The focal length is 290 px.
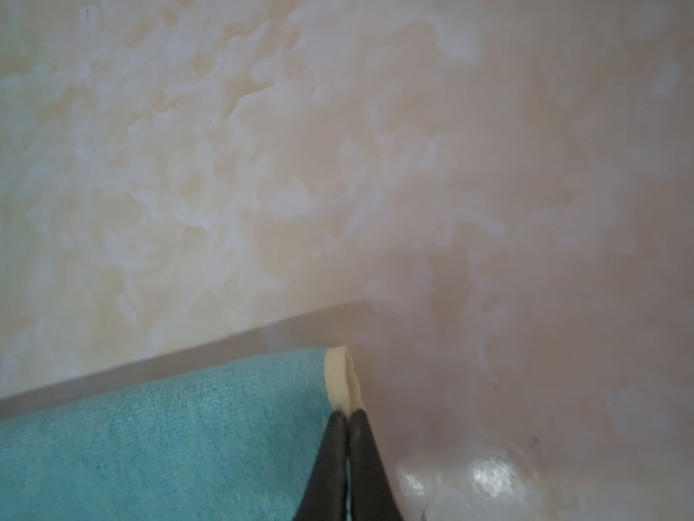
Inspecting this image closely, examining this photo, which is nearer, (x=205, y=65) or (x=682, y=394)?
(x=682, y=394)

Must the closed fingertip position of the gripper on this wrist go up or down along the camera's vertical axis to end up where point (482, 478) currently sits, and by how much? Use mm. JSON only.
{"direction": "down", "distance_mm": 24}

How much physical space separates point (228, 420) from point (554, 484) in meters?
0.119

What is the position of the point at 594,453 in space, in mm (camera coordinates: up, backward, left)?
(-63, -101, -86)

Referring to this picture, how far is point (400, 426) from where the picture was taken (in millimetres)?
113

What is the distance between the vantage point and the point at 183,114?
13.9 centimetres

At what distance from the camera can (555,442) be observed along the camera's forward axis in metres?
0.103

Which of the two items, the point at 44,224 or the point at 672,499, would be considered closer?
the point at 672,499

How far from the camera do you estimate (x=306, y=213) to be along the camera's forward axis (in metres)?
0.125

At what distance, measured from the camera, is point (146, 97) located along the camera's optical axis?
5.63 inches

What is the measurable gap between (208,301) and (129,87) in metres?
0.110

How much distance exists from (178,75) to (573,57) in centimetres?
16.9

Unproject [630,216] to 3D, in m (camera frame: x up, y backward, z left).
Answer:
(0.015, -0.103, -0.100)

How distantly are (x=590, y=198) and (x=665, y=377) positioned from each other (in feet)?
0.203

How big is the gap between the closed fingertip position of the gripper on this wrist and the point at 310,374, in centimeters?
1.9

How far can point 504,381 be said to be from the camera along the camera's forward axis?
107 millimetres

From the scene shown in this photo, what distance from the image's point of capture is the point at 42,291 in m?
0.148

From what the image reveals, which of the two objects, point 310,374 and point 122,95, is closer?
point 310,374

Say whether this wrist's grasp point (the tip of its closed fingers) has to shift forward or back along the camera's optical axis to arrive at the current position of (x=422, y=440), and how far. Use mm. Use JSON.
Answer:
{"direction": "forward", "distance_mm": 17}

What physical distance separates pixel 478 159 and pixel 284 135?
3.21 inches

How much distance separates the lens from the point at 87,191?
146 mm

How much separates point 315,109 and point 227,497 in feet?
0.500

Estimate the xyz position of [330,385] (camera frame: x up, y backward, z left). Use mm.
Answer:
(-40, -98, 6)

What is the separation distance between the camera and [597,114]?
0.107 metres

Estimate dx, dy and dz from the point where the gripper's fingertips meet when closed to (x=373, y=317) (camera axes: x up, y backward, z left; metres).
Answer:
(0.029, -0.023, -0.012)
